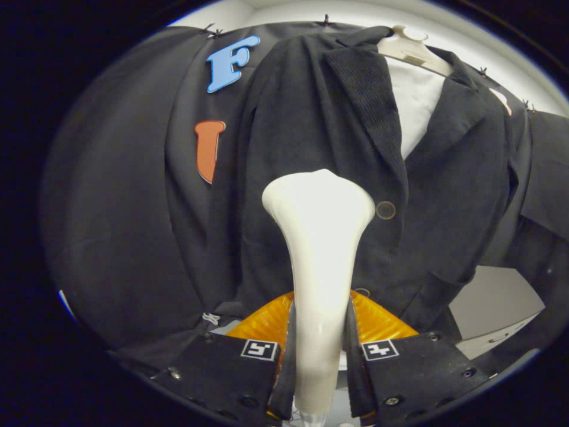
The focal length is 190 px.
Q1. Please report the distance between the lens and the spot at pixel (331, 343). Answer in cm.
A1. The spot at pixel (331, 343) is at a depth of 8.9 cm.

Q2. What's the additional depth of the spot at pixel (349, 96) compared with the spot at pixel (347, 248)? Answer in cm.
A2. The spot at pixel (349, 96) is more remote from the camera than the spot at pixel (347, 248) by 2.8 cm.

Q3. What is the distance between the camera and the spot at pixel (331, 226)? Answer in cm.
A3. From where the picture was taken, the spot at pixel (331, 226) is about 12.6 cm away.

Q4. The spot at pixel (172, 200) or the spot at pixel (330, 162): which one is farther away from the camera?
A4. Between the spot at pixel (172, 200) and the spot at pixel (330, 162), the more distant from the lens is the spot at pixel (172, 200).

Q5. distance from camera to the spot at pixel (456, 331)? Answer in cm.
A5. The range from the camera to the spot at pixel (456, 331) is 16.2 cm.

